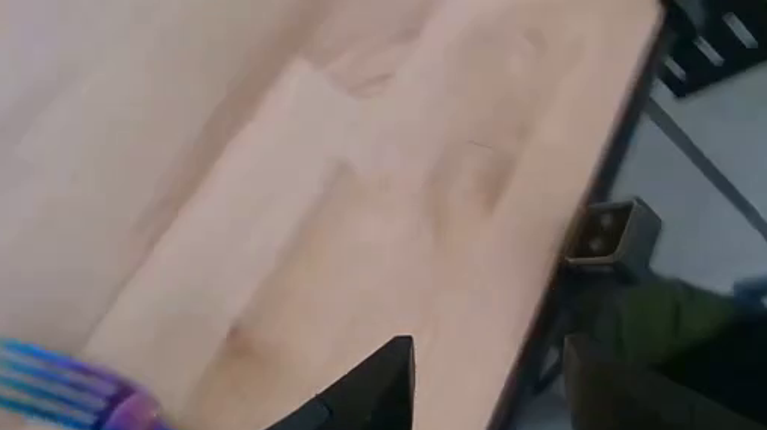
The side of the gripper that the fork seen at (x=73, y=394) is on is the left.
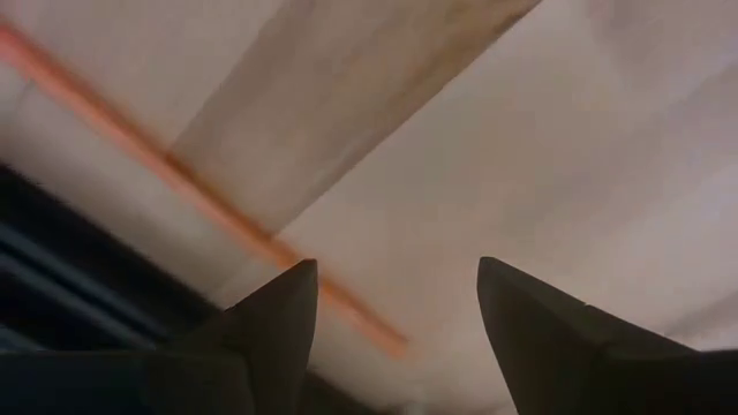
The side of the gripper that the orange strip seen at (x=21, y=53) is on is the left.
